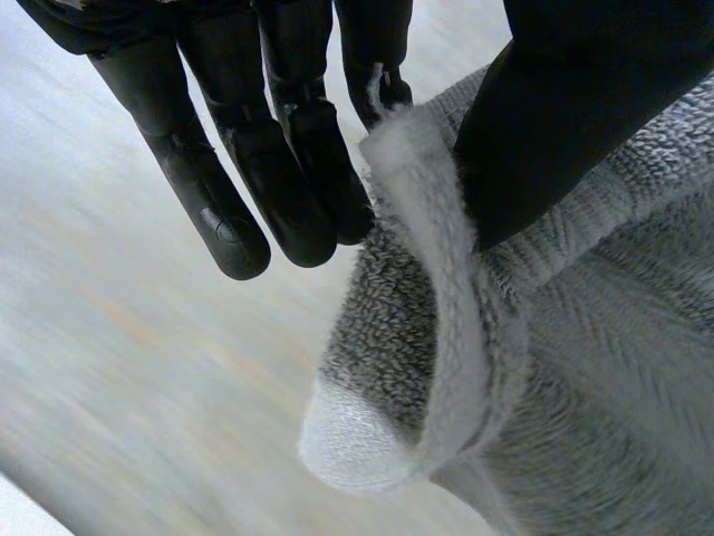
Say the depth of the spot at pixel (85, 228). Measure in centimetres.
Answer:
55.0cm.
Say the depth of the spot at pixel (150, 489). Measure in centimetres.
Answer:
51.8cm.
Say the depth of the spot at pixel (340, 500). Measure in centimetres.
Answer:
53.9cm.
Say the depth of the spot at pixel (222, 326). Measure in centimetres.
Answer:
55.2cm.
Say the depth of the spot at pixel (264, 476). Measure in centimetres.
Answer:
53.4cm.
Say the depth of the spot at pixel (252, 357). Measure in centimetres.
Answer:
55.0cm.
